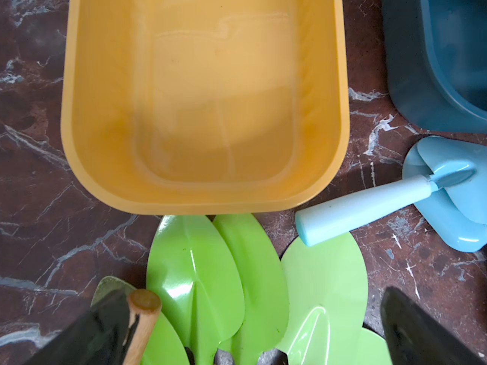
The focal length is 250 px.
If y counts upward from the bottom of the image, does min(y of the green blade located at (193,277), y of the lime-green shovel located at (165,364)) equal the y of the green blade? No.
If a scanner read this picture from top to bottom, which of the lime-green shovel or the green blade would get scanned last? The lime-green shovel.
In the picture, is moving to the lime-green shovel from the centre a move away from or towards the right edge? Away from.
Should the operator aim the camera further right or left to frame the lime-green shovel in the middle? Left.
